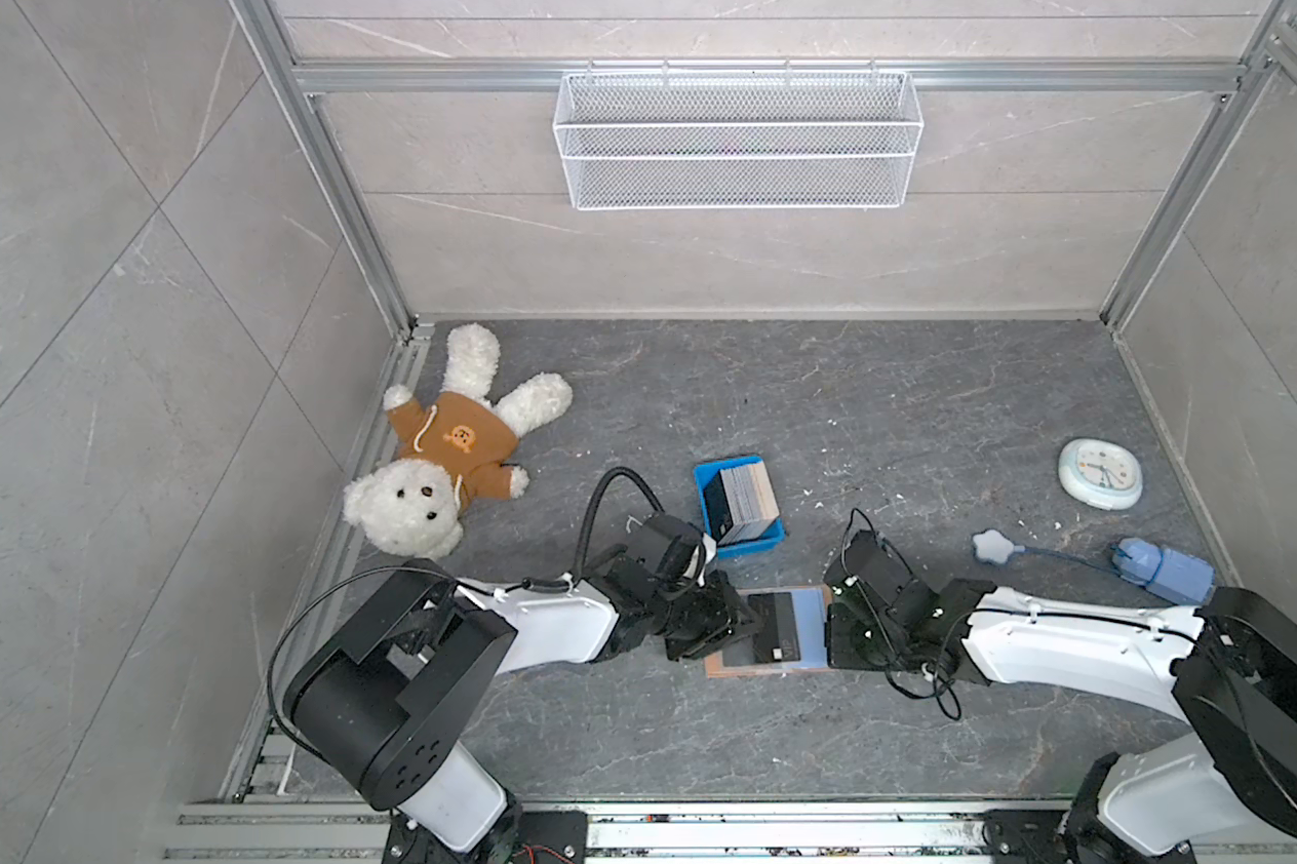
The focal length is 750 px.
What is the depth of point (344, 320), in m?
1.096
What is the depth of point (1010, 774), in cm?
80.3
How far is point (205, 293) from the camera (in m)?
0.813
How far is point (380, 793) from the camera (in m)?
0.437
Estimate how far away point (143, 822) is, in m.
0.738
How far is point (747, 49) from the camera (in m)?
0.924
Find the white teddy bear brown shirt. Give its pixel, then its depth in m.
(455, 444), 0.974 m
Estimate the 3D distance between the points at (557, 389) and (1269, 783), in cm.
86.1
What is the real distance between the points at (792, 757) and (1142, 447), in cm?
67.1
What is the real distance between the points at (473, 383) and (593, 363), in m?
0.200
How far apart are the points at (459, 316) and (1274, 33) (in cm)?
119.9
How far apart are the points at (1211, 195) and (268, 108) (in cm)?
126.1
